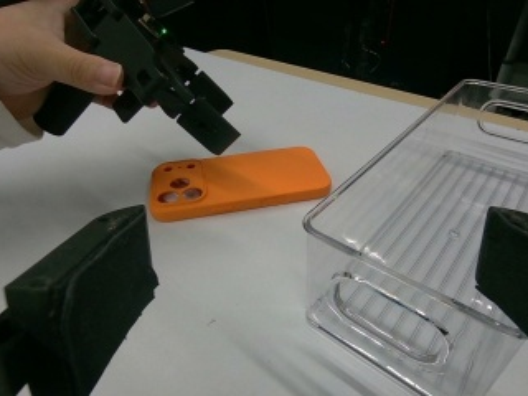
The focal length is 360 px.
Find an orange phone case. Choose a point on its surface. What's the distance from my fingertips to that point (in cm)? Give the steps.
Where the fingertips would meet: pixel (309, 218), depth ≈ 11.2 cm
Orange phone case: pixel (240, 182), depth ≈ 30.4 cm
Forward = object depth − fingertip depth = 30.4 − 11.2 = 19.2 cm
Right of the fingertips ≈ -4.4 cm
Down from the fingertips ≈ -1.9 cm
Distance = √(forward² + right² + down²) = √(19.2² + (-4.4)² + (-1.9)²) = 19.8 cm
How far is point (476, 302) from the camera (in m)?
0.212
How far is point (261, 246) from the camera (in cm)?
25.8
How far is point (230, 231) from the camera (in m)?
0.272
